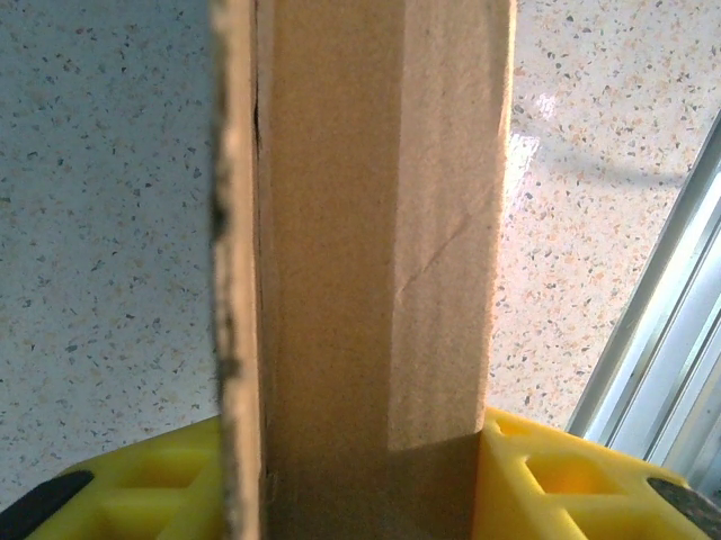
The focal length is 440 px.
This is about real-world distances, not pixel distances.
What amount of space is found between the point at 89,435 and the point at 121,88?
0.16 m

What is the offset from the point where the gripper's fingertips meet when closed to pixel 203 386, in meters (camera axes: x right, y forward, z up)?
(-0.076, 0.116, -0.022)

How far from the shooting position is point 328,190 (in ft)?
0.21

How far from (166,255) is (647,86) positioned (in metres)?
0.24

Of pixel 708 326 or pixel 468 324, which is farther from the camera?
pixel 708 326

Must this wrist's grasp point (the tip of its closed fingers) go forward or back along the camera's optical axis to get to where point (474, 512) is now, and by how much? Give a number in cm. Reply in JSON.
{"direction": "back", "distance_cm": 1.9}

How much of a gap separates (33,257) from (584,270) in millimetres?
261

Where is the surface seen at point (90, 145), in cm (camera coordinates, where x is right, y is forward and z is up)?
(-11.3, 18.2, 5.2)

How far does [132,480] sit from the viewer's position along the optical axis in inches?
2.48

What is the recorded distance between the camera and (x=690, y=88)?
217mm

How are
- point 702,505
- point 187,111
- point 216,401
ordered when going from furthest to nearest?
1. point 216,401
2. point 187,111
3. point 702,505

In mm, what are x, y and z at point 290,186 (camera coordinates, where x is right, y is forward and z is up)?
(-10, 63, 12)

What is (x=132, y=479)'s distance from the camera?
0.06 metres

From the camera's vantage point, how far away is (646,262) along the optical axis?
233 mm

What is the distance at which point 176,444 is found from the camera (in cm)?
7.2

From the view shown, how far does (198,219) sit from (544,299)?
17.5cm

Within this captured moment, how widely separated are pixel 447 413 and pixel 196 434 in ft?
0.14

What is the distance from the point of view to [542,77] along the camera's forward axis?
205mm

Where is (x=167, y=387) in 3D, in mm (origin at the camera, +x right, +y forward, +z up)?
(-91, 206, -56)

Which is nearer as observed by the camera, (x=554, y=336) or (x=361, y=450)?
(x=361, y=450)

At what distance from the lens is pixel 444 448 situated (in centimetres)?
7.1

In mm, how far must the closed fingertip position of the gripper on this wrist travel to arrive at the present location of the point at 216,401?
141

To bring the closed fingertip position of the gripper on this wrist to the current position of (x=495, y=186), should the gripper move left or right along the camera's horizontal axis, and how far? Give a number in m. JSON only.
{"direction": "right", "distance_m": 0.019}

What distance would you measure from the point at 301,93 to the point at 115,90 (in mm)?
158

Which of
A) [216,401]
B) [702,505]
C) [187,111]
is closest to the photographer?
[702,505]

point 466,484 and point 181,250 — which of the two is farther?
point 181,250

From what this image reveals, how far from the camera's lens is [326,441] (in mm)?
69
